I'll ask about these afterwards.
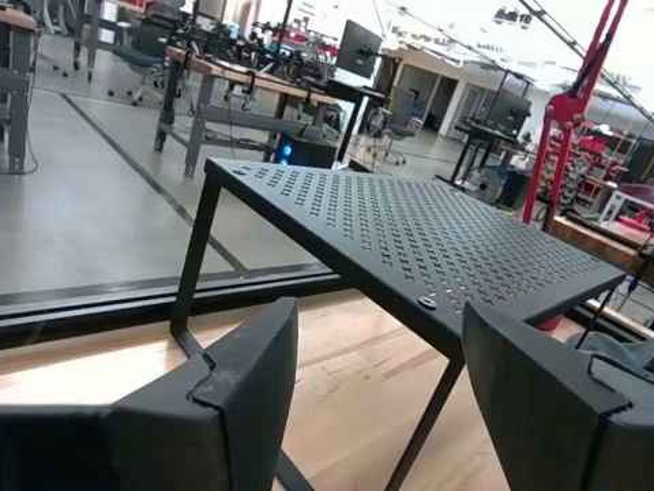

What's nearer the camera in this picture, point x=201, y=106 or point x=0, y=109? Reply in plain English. The closer one is point x=0, y=109.
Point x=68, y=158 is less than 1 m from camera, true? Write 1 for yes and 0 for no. 0
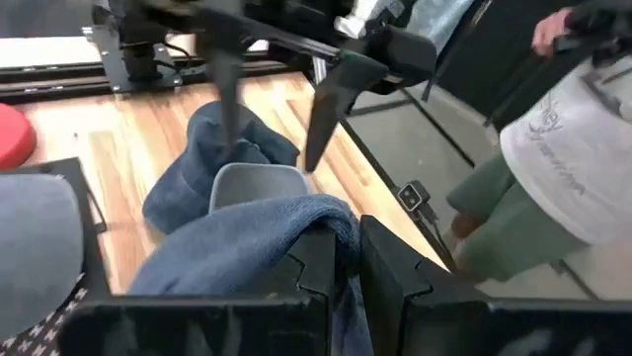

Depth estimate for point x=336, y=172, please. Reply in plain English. Estimated at 0.64 m.
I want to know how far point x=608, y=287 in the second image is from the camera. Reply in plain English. Its depth is about 1.91 m.
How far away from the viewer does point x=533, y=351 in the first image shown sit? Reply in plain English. Looks like 0.08 m.
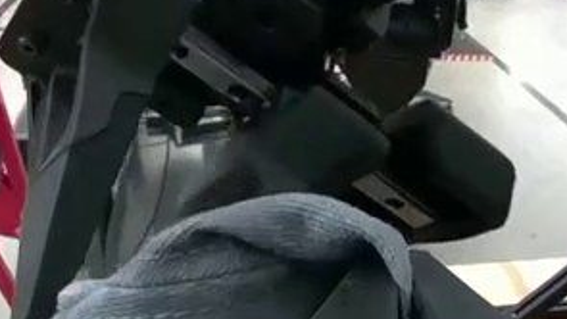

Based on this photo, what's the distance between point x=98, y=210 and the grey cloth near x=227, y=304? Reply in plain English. About 0.04 m.
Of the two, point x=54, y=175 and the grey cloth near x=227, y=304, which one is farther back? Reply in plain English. Point x=54, y=175, I'd say.
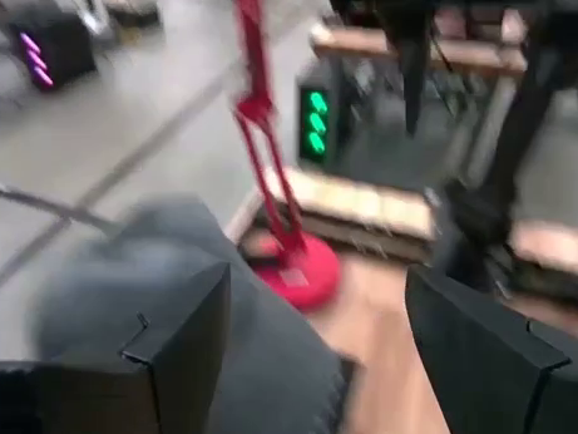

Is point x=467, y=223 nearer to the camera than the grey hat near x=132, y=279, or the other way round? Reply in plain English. That's the grey hat near x=132, y=279.
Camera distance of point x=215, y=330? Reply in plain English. Around 0.09 m.
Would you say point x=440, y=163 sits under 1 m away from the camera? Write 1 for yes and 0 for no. 0
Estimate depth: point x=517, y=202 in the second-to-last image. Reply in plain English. That's 2.66 m.
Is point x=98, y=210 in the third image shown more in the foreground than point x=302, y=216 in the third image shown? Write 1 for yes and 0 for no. 0
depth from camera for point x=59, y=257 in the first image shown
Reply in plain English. I'd estimate 1.94 m.
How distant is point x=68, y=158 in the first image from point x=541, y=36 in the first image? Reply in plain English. About 3.63 m.
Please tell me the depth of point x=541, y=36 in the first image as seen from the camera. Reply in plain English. Its depth is about 3.44 m.
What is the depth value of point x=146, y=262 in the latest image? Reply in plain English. About 0.26 m from the camera.
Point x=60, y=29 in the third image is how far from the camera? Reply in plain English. Close to 0.15 m.
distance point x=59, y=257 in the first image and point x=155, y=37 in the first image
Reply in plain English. About 2.41 m apart.
